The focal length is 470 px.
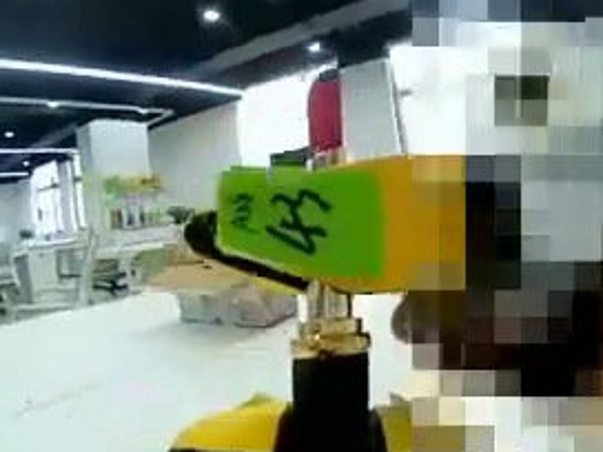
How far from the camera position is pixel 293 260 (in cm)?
8.5

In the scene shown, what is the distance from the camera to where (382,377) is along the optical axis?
0.542 meters

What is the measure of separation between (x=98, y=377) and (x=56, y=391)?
0.074 meters

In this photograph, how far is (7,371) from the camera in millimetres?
652

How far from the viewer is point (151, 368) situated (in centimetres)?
67.1

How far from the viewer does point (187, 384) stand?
595mm

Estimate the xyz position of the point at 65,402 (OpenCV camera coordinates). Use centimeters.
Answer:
(-31.4, 24.0, 53.5)

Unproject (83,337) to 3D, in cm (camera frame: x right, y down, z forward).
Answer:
(-45.5, 24.1, 88.3)

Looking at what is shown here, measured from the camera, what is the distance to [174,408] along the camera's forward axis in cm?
51.5

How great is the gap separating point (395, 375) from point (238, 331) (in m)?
0.385

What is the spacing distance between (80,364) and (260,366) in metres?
0.317

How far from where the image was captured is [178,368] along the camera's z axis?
2.164ft

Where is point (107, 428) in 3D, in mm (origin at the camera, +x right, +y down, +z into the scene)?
(-218, 231, 459)

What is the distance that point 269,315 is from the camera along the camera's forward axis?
0.868 metres

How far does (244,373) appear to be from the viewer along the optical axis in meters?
0.620
